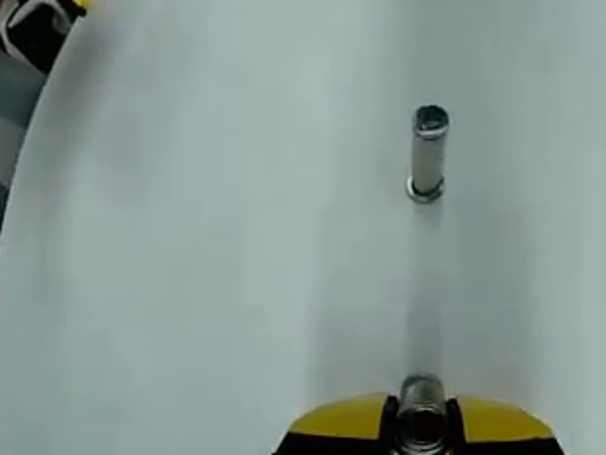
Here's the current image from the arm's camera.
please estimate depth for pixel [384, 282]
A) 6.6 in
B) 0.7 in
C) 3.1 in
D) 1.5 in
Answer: A
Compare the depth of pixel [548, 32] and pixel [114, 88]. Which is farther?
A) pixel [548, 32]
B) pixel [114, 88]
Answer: B
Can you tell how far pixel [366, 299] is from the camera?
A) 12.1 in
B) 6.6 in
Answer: B
